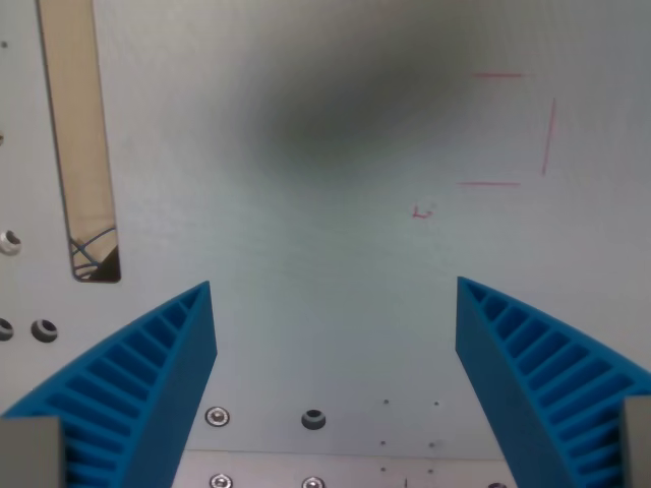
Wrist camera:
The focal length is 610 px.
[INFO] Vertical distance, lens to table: 0.38 meters.
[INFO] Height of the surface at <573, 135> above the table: 0.00 meters.
